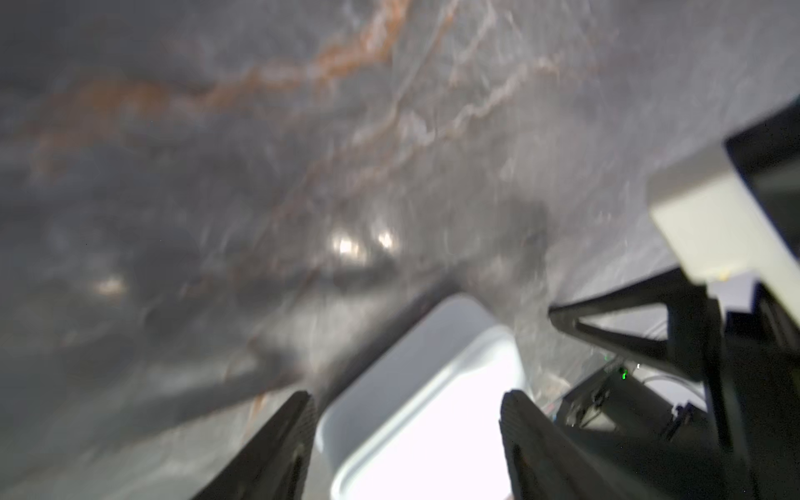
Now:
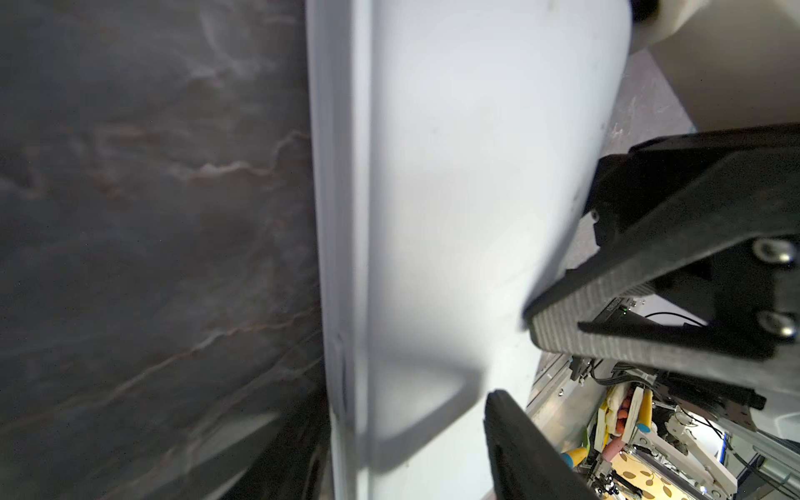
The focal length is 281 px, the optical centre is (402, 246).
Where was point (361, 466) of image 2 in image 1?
out of view
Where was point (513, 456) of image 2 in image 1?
on the gripper
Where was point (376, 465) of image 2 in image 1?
out of view
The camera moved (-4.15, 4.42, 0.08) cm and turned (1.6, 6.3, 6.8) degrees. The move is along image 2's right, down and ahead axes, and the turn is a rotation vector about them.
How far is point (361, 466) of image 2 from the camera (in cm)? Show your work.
Match in image 1: out of view, so can't triangulate
Depth ≈ 8.9 cm
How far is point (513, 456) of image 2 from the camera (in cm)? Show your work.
Match in image 1: it moves with the camera, so can't triangulate
Depth ≈ 7.6 cm
